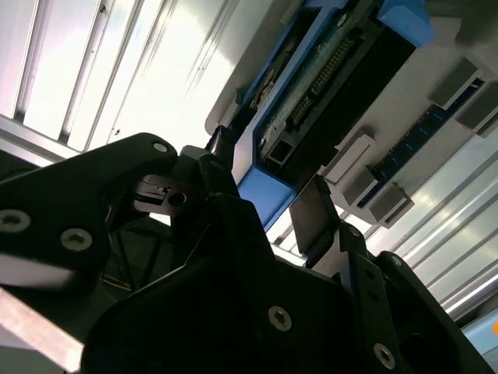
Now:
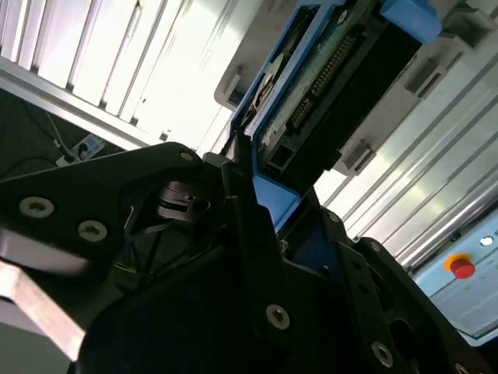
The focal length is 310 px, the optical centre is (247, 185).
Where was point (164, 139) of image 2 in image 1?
hidden
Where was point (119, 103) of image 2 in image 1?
[85, 136]
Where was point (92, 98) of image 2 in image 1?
[49, 130]
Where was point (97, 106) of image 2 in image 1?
[56, 140]
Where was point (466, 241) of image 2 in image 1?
out of view
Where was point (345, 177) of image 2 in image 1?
[371, 225]
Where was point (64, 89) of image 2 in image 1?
[11, 119]
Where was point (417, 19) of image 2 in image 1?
moved
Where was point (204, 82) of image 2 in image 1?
[194, 111]
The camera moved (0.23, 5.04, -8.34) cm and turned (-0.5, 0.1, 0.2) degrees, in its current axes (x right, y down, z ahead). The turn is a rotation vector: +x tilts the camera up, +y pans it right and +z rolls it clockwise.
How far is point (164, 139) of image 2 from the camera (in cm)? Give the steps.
Same point in image 1: hidden, so can't triangulate
Depth: about 39.2 cm
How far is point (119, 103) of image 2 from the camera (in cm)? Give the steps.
Same point in image 1: (85, 136)
Lens distortion: small
Without the rotation = (85, 136) rotated by (0.5, -0.1, -0.2) degrees = (84, 134)
Disparity in x = 84 - 119 = -35 px
Pixels from centre = 84 - 247 = -163 px
Depth = (focal length * move right - pixels from centre * move ahead) / disparity = (310 * 0.23 - (-163) * (-8.34)) / (-35) = (71.3 - 1359.42) / (-35) = -1288.12 / (-35) = 36.8 cm
